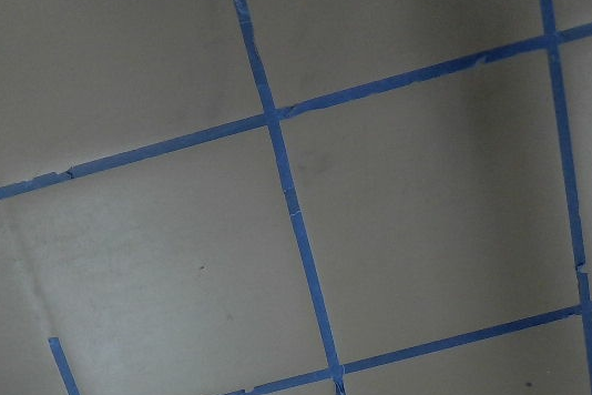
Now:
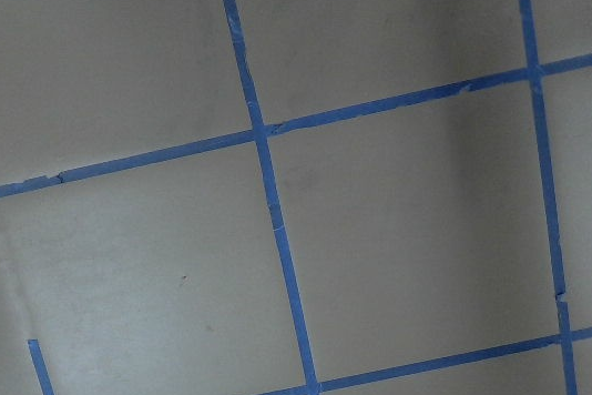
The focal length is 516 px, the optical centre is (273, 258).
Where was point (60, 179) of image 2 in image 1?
[70, 174]
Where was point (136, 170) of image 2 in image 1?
[147, 161]
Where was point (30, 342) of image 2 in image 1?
[51, 340]
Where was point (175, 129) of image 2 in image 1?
[185, 117]
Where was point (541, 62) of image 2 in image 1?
[559, 29]
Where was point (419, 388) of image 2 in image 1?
[442, 366]
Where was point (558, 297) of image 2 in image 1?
[578, 269]
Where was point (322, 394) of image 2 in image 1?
[345, 376]
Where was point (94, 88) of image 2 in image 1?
[99, 79]
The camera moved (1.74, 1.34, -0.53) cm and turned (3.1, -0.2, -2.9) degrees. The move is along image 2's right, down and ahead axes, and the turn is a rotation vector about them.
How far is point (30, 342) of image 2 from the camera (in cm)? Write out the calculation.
Same point in image 1: (51, 340)
Lens distortion: small
With the camera's turn undone = (51, 340) rotated by (-3.1, 0.2, 2.9) degrees = (46, 357)
Disparity in x = 46 - 30 = 16 px
Pixels from centre = 46 - 273 = -227 px
Depth = (focal length * move right - pixels from centre * move ahead) / disparity = (516 * 1.74 - (-227) * (-0.53)) / 16 = (897.84 - 120.31) / 16 = 777.53 / 16 = 48.6 cm
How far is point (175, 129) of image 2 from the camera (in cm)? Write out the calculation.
Same point in image 1: (185, 117)
Lens distortion: small
With the camera's turn undone = (185, 117) rotated by (-3.1, 0.2, 2.9) degrees = (194, 143)
Disparity in x = 194 - 175 = 19 px
Pixels from centre = 194 - 273 = -79 px
Depth = (focal length * move right - pixels from centre * move ahead) / disparity = (516 * 1.74 - (-79) * (-0.53)) / 19 = (897.84 - 41.87) / 19 = 855.97 / 19 = 45.1 cm
